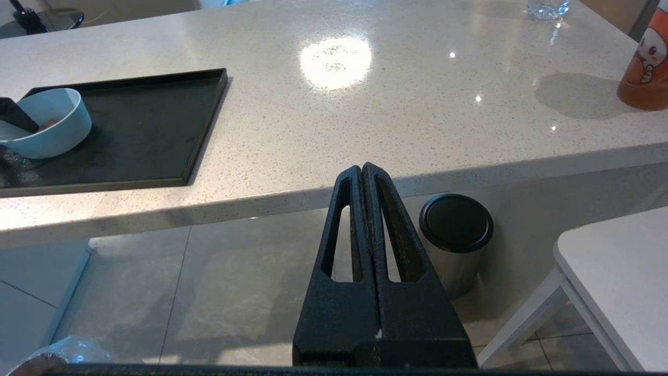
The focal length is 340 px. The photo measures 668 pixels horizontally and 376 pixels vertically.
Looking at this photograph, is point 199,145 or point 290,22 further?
point 290,22

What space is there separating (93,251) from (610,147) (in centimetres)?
166.7

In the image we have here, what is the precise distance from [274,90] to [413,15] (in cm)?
31.5

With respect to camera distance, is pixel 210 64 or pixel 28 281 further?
pixel 28 281

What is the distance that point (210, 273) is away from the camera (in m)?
1.243

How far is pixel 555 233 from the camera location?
0.692 m

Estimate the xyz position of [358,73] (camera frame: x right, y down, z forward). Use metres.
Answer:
(0.034, -0.185, 0.524)

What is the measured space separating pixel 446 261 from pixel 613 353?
56.3cm

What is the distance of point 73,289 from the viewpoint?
1.224 m

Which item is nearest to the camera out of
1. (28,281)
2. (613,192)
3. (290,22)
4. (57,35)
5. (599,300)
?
(599,300)

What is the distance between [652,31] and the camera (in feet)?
1.213

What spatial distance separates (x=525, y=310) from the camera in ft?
1.850

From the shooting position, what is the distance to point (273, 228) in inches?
52.71

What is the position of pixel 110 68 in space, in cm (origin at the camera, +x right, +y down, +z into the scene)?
(-42.9, -23.2, 62.3)

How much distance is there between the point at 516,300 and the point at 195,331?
996mm

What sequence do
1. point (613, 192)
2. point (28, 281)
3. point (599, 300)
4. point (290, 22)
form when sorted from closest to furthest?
point (599, 300)
point (613, 192)
point (290, 22)
point (28, 281)

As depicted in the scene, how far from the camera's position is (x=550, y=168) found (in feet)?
1.286

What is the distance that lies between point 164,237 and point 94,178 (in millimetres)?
1039

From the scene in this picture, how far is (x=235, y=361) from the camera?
40.83 inches

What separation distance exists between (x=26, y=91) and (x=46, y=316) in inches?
32.84

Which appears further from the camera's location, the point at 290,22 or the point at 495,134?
the point at 290,22

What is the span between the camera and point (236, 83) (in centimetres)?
54.2

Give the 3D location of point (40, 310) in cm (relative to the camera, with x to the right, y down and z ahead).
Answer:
(-94.0, 37.7, 104.8)
